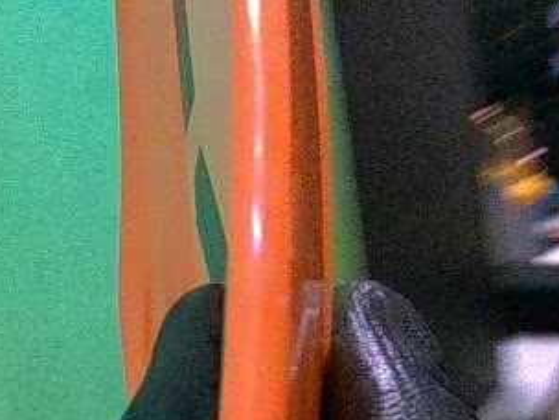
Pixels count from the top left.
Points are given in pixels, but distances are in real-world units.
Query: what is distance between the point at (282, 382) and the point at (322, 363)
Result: 1.4 centimeters.
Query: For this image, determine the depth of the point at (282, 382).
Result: 6.1 centimeters.
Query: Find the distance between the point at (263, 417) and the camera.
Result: 5.9 centimeters.
